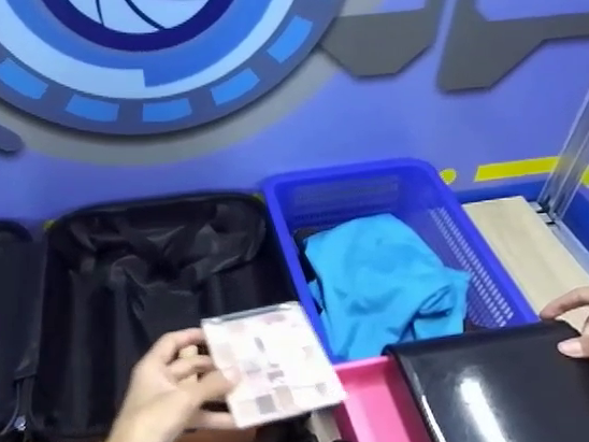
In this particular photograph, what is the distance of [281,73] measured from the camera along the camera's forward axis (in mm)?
767

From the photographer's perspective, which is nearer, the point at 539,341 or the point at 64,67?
the point at 539,341

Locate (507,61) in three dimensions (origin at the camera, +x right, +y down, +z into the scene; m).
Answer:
(0.297, -0.226, 0.854)

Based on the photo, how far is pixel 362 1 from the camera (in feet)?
2.399

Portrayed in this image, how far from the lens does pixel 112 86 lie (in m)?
0.714

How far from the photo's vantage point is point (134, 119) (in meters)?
0.754

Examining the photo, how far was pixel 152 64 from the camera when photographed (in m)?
0.713

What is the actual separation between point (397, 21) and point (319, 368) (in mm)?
473

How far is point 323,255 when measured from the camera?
0.767 metres

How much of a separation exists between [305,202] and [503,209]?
1.145 feet

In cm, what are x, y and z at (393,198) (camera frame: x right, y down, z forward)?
(15.4, -3.5, 93.1)

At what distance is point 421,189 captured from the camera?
912 mm

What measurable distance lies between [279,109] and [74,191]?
323mm

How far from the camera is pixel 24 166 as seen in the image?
759mm

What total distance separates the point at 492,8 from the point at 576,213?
17.44 inches

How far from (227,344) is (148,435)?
124mm

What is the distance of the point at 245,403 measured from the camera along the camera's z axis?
48.6 centimetres

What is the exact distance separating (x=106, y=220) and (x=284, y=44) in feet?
1.183

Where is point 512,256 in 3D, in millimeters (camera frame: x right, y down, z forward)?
(335, 56, 939)
